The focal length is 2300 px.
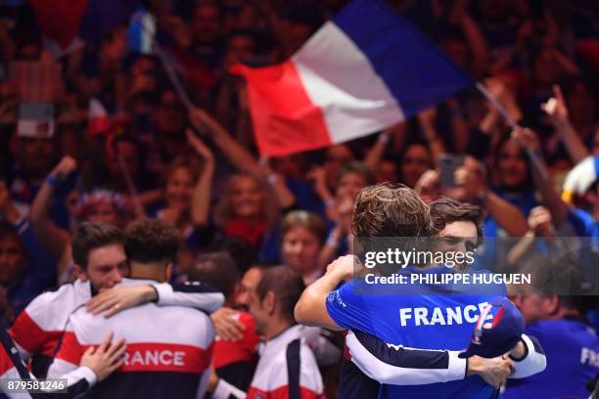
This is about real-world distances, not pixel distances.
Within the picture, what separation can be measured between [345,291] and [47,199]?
24.4ft

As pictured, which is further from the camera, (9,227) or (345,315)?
(9,227)

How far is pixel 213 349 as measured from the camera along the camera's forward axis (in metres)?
11.9

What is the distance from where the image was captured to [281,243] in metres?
16.1

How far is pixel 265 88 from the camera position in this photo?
16.2 metres

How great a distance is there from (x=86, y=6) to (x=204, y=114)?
127 cm

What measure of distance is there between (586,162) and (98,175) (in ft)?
14.4

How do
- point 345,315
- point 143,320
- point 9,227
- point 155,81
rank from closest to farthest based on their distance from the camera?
point 345,315, point 143,320, point 9,227, point 155,81

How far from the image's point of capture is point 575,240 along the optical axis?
13977 millimetres

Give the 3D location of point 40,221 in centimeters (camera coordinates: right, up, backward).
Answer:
(-180, -15, -1597)

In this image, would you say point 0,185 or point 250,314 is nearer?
point 250,314

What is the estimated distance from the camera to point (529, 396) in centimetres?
1162

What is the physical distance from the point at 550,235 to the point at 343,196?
2.76 meters

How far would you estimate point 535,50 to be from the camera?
21.1m

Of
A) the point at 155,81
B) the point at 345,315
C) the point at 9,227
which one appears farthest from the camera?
the point at 155,81

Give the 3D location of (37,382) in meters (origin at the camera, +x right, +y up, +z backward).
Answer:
(-1.19, -0.84, -10.49)

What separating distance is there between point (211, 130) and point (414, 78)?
9.76ft

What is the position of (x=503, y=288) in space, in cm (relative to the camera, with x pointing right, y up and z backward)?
(80, -35, -899)

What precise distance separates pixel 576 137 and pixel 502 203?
0.77 m

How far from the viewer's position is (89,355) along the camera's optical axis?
10914 mm

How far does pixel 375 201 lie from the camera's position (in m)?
8.73

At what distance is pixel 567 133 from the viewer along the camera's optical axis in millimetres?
15734

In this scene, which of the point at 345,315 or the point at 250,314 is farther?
the point at 250,314
